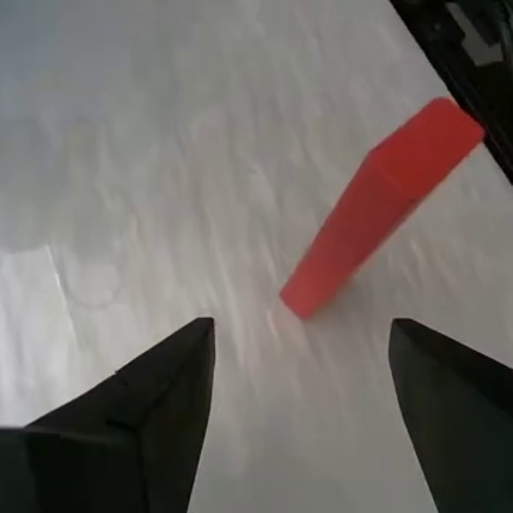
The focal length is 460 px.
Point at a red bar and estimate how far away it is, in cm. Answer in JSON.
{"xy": [382, 203], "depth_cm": 9.9}
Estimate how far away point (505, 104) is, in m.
0.23
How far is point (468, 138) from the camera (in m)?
0.10
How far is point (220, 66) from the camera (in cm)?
22.1
